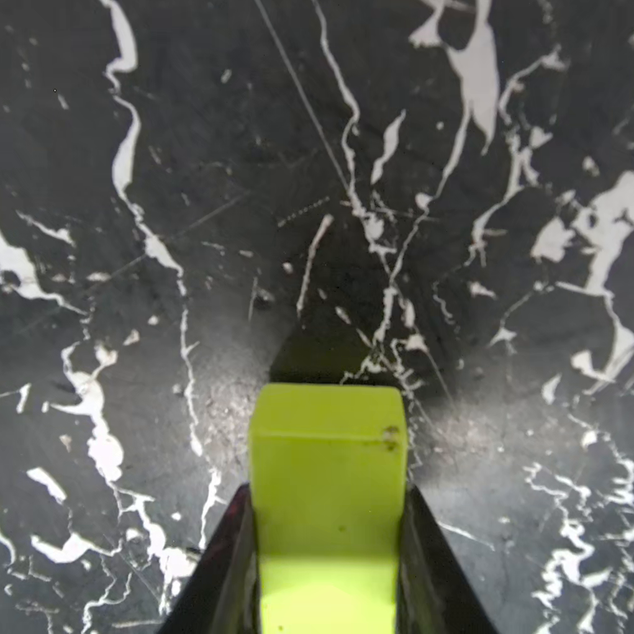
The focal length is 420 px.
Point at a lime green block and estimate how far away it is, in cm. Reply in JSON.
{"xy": [328, 438], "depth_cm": 7.1}
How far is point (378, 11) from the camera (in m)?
0.07
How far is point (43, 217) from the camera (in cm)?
8.3
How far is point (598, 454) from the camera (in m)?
0.09
